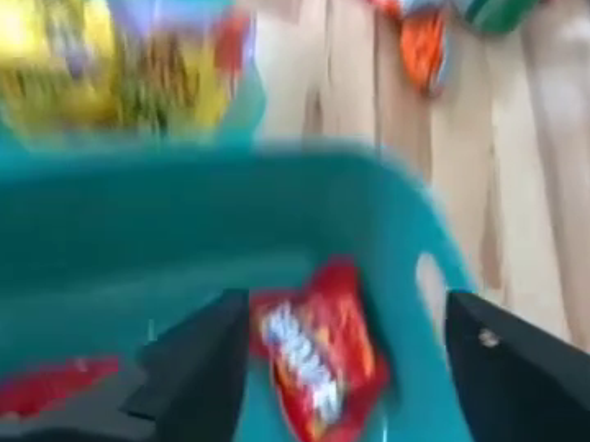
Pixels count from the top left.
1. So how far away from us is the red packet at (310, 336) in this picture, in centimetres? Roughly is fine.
About 24 cm from the camera.
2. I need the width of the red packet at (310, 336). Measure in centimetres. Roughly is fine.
My estimate is 5 cm.
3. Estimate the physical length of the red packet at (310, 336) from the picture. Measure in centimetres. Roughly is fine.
I make the red packet at (310, 336) about 7 cm.
